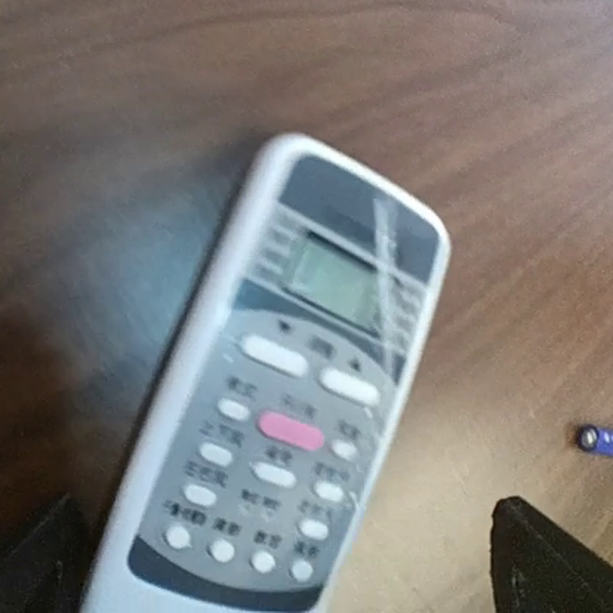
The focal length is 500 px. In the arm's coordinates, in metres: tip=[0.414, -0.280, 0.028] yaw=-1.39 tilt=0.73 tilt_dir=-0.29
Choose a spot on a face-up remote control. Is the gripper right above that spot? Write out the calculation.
Face-up remote control: at (267, 434)
Spot straight below the gripper: (281, 526)
Error right in the picture ≈ -0.003 m
Error up in the picture ≈ 0.020 m
Picture right, in the arm's axes = (cos(yaw), sin(yaw)) = (cos(-1.39), sin(-1.39)) = (0.180, -0.984)
Picture up, in the arm's axes = (-sin(yaw), cos(yaw)) = (0.984, 0.180)
Move = error right × picture right + error up × picture up = -0.003 × (0.180, -0.984) + 0.020 × (0.984, 0.180) = (0.019, 0.007) m
Goal = tip + move = (0.414, -0.280) + (0.019, 0.007) = (0.433, -0.273) m
Length of the move = √(0.019² + 0.007²) = 0.02025 m
Lined up (within 0.02 m)? 0.02025 ≥ 0.02, so no
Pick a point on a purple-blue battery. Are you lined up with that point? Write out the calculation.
Purple-blue battery: at (600, 441)
Spot straight below the gripper: (281, 526)
Error right in the picture ≈ 0.132 m
Error up in the picture ≈ 0.002 m
Picture right, in the arm's axes = (cos(yaw), sin(yaw)) = (cos(-1.39), sin(-1.39)) = (0.180, -0.984)
Picture up, in the arm's axes = (-sin(yaw), cos(yaw)) = (0.984, 0.180)
Move = error right × picture right + error up × picture up = 0.132 × (0.180, -0.984) + 0.002 × (0.984, 0.180) = (0.026, -0.130) m
Goal = tip + move = (0.414, -0.280) + (0.026, -0.130) = (0.440, -0.410) m
Length of the move = √(0.026² + (-0.130)²) = 0.133 m
Lined up (within 0.02 m)? 0.133 ≥ 0.02, so no
